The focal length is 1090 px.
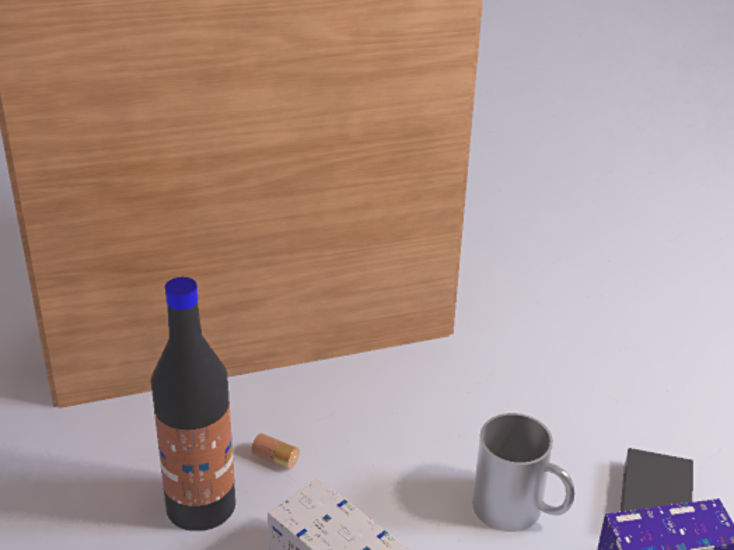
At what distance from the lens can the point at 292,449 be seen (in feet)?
4.125

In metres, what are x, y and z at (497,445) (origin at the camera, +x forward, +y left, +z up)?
(1.222, -0.147, -0.192)

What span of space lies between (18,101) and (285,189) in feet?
0.998

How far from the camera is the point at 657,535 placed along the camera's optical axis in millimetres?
1090

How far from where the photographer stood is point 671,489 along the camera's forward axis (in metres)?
1.212

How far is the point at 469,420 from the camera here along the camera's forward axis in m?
1.339

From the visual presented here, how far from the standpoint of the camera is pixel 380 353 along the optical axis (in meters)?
1.440

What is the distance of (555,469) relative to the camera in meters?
1.151

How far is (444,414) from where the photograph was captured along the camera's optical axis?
134.7 cm

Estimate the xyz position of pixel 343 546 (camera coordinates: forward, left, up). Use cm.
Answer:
(108.4, 2.2, -26.9)

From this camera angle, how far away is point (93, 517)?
1.207m

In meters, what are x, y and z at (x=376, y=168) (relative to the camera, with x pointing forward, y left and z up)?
(1.281, -0.011, 0.125)

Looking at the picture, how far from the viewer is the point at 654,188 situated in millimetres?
1804
